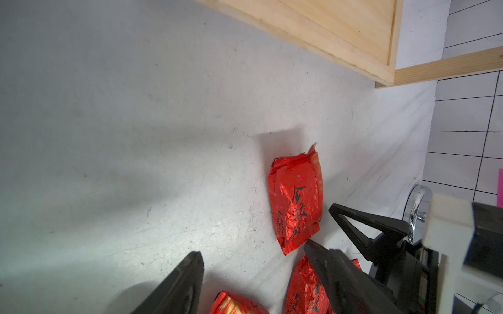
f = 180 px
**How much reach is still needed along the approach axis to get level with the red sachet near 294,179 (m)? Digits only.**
0.070

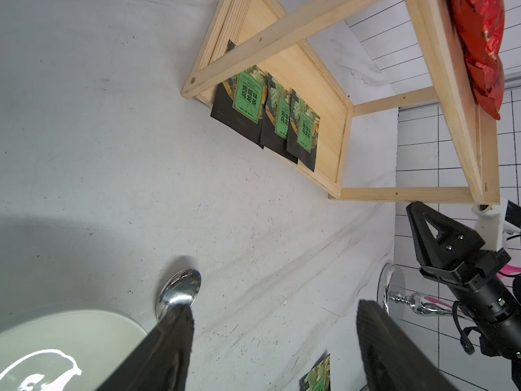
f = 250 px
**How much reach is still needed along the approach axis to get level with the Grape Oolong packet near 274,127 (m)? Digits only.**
0.249

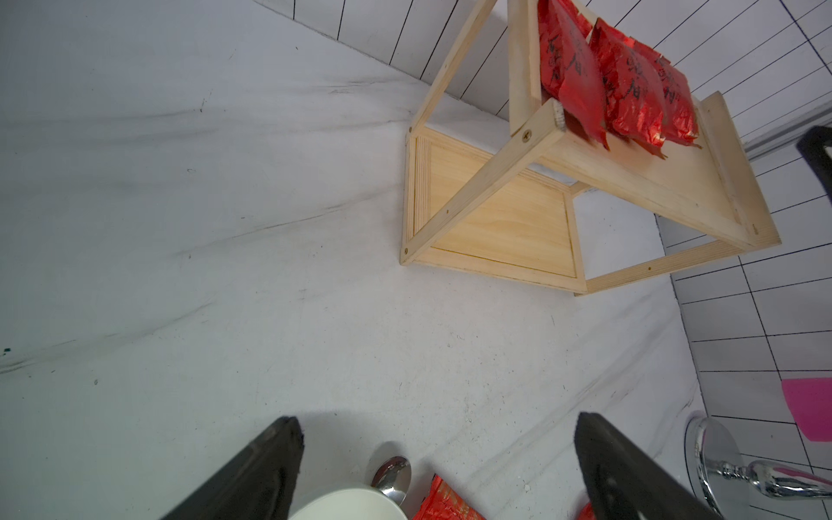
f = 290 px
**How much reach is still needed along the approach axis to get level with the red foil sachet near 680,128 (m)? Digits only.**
0.181

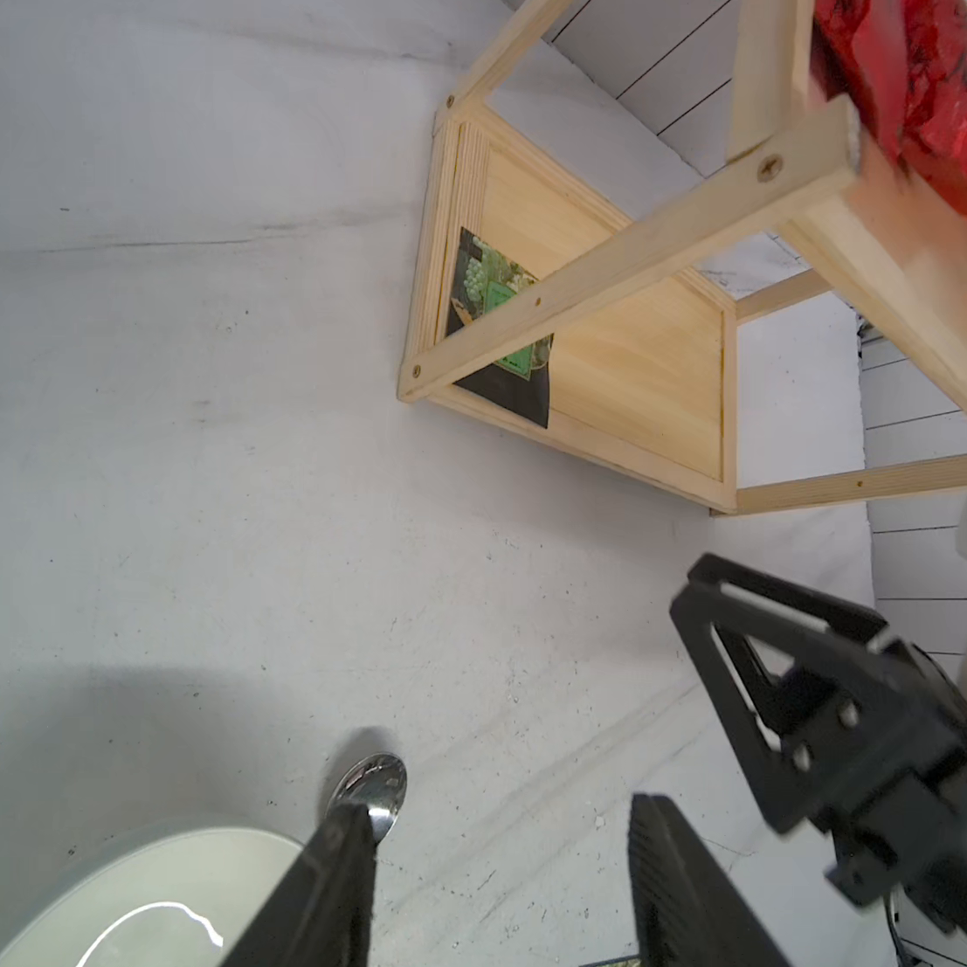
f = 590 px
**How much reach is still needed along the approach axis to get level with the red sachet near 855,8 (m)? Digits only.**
0.158

